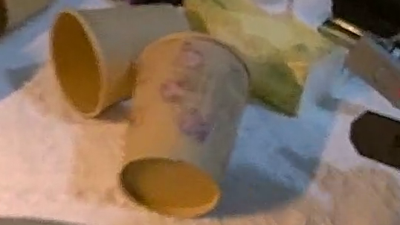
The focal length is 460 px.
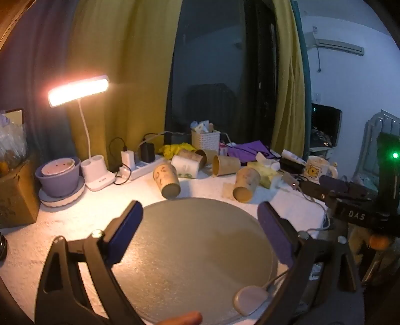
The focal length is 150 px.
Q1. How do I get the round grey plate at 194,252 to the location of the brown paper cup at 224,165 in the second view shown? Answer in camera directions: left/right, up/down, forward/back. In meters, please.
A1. right: 0.092 meters, up: 0.149 meters, forward: 0.258 meters

